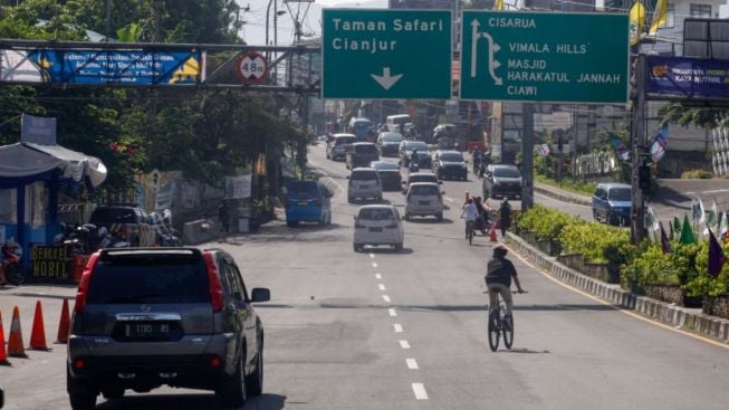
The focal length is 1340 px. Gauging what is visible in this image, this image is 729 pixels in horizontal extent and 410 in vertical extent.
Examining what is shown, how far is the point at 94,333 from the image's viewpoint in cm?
1320

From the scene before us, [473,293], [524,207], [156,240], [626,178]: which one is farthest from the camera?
[626,178]

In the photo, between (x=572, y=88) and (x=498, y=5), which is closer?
(x=572, y=88)

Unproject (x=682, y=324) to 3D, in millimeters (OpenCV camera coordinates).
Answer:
(6208, 2331, 26062)

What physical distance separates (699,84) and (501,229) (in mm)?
20977

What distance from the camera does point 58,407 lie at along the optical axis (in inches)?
559

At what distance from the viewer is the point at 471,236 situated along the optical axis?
5256 centimetres

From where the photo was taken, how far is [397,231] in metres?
49.2

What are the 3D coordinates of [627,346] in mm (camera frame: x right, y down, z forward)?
(4308, 2318, 21844)

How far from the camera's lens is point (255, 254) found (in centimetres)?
4844

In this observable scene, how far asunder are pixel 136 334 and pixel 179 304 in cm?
51

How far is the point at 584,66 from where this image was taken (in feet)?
116

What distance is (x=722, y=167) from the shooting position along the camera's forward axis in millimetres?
73125

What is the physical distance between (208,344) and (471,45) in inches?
908

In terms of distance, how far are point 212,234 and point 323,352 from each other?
121 feet

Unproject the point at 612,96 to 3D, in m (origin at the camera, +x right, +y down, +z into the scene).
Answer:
(6.55, -2.86, 35.28)

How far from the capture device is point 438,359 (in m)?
19.7

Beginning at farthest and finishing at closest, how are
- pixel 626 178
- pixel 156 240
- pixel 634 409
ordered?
1. pixel 626 178
2. pixel 156 240
3. pixel 634 409

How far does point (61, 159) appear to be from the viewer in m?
34.8

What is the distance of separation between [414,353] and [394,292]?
13.9 meters

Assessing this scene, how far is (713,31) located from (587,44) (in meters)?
3.55

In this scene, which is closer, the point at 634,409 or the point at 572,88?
the point at 634,409

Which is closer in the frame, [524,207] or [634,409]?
[634,409]
